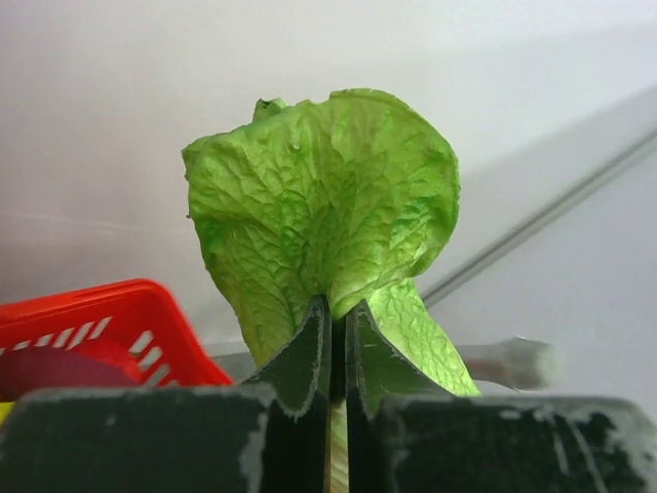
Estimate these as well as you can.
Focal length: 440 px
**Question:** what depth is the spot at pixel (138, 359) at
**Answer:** 378 mm

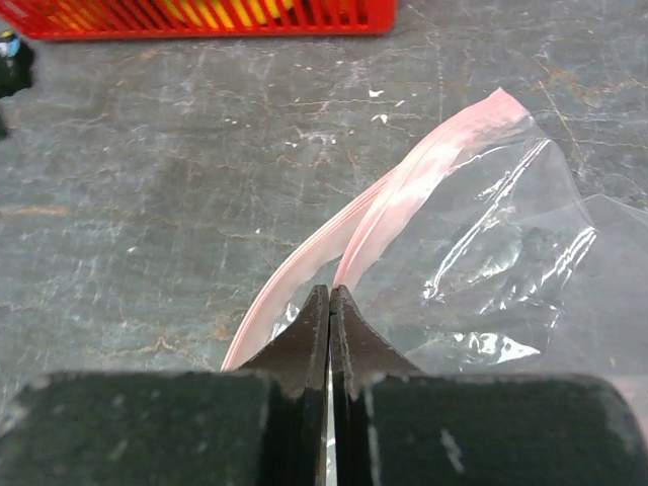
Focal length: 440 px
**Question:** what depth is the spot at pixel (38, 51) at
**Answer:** 457 mm

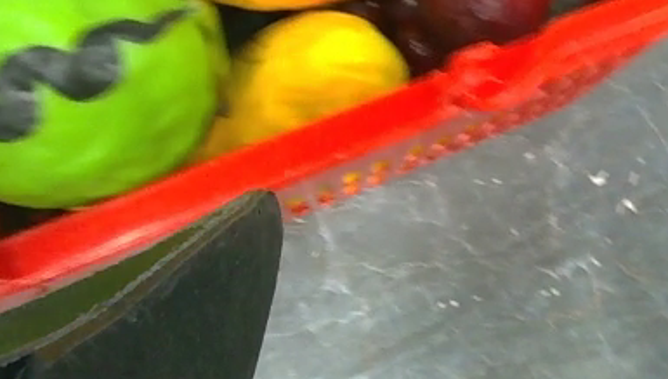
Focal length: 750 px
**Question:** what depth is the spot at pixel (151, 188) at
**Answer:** 226 mm

